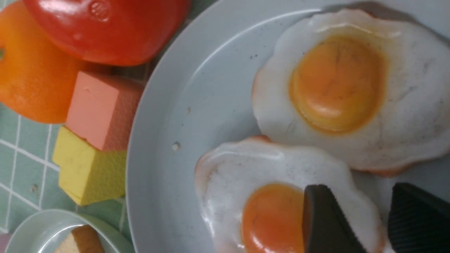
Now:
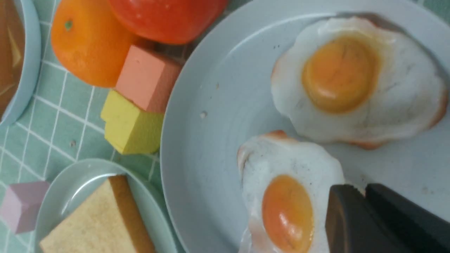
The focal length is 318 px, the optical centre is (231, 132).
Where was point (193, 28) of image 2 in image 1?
[148, 44]
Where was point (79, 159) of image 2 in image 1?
[42, 206]
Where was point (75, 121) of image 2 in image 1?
[34, 162]
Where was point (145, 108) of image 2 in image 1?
[100, 147]
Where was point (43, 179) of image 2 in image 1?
[6, 231]
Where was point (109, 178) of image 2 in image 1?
[72, 232]
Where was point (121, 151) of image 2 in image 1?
[79, 201]
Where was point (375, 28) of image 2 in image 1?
[373, 20]
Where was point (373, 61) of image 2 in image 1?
[377, 63]
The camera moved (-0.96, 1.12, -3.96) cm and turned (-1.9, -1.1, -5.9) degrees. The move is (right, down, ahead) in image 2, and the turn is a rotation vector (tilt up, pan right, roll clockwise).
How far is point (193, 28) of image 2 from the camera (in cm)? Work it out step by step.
Match in image 1: (148, 44)
Lens distortion: small
Corrected for the turn = (148, 44) rotated by (1.9, 1.1, 5.9) degrees = (164, 25)
Parallax in x = 164 - 193 = -29 px
Pixels from centre = 164 - 231 = -67 px
Depth = (focal length * move right - pixels from centre * move ahead) / parallax = (318 * (-0.96) - (-67) * (-3.96)) / (-29) = (-305.28 - 265.32) / (-29) = -570.6 / (-29) = 19.7 cm
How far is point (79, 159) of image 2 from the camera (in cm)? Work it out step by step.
Match in image 1: (42, 206)
Lens distortion: small
Corrected for the turn = (42, 206) rotated by (1.9, 1.1, 5.9) degrees = (45, 175)
Parallax in x = 45 - 79 = -34 px
Pixels from centre = 45 - 231 = -186 px
Depth = (focal length * move right - pixels from centre * move ahead) / parallax = (318 * (-0.96) - (-186) * (-3.96)) / (-34) = (-305.28 - 736.56) / (-34) = -1041.84 / (-34) = 30.6 cm
